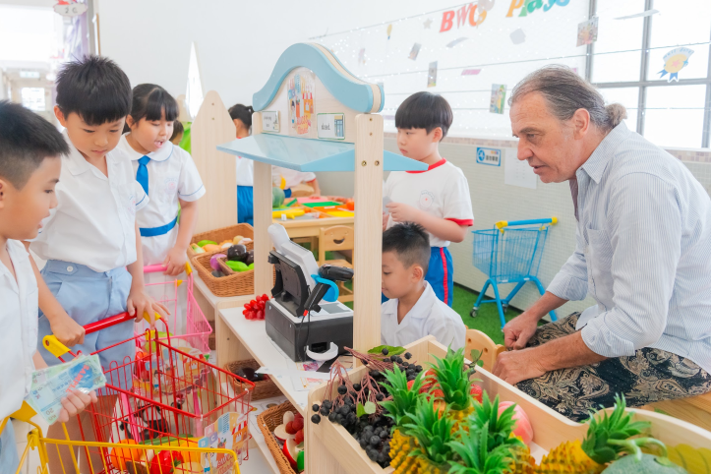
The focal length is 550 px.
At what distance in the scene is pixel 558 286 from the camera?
6.72 ft

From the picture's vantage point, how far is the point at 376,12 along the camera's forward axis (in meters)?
7.11

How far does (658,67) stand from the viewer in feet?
12.0

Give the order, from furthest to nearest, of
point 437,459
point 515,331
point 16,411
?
point 515,331 → point 16,411 → point 437,459

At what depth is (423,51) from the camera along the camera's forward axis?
19.1 ft

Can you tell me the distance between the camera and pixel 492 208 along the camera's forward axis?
463 cm

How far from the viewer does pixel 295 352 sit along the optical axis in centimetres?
171

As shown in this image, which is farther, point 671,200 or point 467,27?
point 467,27

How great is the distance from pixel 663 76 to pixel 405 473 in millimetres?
3402

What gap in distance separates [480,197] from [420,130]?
2.26 m

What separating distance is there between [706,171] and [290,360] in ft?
8.68

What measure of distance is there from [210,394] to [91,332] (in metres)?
0.51

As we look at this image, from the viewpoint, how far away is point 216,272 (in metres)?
2.88

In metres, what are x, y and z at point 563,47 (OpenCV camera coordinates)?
(1.67, -1.52, 4.45)

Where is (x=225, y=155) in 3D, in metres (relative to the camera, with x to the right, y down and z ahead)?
(-0.84, -0.53, 3.58)

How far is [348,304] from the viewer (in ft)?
15.4

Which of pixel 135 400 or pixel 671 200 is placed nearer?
pixel 671 200

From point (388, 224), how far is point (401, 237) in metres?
0.66

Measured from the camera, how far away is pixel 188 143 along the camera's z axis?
13.0 feet

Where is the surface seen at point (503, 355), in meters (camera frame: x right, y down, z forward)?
(0.45, 0.36, 1.71)

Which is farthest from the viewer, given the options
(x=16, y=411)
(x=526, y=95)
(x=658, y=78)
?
(x=658, y=78)

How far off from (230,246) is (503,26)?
3300 mm

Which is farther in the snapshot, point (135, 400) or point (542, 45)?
point (542, 45)
